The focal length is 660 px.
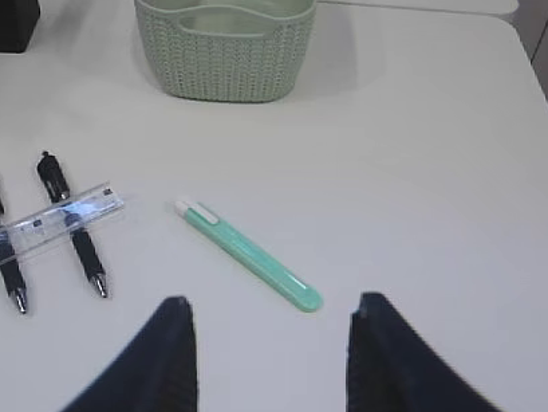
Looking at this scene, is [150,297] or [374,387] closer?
[374,387]

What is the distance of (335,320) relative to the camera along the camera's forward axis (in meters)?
0.426

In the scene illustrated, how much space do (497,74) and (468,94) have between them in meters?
0.050

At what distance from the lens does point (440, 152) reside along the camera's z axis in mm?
547

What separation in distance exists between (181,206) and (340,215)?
0.118 metres

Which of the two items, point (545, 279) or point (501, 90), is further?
point (501, 90)

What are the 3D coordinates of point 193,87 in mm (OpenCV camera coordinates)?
(-69, -101, 559)

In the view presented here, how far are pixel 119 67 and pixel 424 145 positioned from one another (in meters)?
0.282

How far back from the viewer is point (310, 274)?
1.477 feet

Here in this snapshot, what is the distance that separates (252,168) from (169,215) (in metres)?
0.080

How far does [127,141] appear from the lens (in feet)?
1.745

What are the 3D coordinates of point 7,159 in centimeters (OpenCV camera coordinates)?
(-20.5, -3.6, 50.9)

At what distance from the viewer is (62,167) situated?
0.507 meters

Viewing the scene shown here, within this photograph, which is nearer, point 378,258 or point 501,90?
point 378,258

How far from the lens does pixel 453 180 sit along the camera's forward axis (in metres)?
0.524

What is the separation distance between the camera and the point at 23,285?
41.8 cm

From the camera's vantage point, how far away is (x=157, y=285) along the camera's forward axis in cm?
43.5

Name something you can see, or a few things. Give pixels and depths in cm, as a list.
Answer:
- mint-green knife [248, 254]: 44.6 cm
